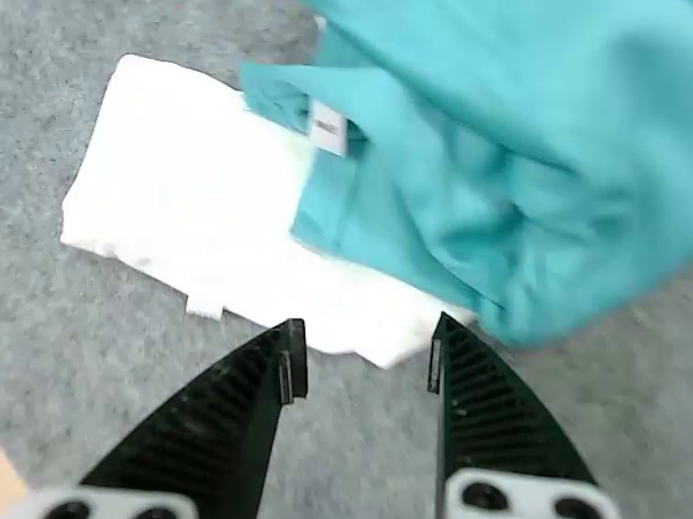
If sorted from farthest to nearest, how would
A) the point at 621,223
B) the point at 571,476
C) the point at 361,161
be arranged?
the point at 361,161 → the point at 621,223 → the point at 571,476

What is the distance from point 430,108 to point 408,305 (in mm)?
74

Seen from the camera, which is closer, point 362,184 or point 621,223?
point 621,223

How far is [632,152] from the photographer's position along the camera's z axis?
170 mm

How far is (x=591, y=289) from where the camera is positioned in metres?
0.179

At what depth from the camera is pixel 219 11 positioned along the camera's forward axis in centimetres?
20.7

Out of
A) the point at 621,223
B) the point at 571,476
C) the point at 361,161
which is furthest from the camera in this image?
the point at 361,161

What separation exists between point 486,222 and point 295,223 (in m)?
0.073

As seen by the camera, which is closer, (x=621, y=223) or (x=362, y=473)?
(x=621, y=223)

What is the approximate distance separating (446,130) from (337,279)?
6.9 centimetres

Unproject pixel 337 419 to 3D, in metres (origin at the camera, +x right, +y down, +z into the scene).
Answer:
(-0.004, 0.064, 0.212)

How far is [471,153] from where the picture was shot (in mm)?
189

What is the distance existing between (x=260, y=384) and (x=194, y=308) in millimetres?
116

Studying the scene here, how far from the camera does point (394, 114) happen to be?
18.1 cm

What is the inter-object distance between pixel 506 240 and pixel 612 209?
0.037 metres

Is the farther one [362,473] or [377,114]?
[362,473]

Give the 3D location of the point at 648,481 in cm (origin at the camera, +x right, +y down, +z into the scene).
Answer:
(11.7, 8.6, 21.2)

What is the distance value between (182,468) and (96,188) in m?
0.164

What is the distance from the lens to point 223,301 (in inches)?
8.35

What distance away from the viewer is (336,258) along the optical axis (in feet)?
0.682

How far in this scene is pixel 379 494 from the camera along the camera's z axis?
215 mm

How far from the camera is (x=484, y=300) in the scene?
0.203 meters

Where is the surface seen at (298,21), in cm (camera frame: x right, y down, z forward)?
(-1.9, -9.4, 20.6)
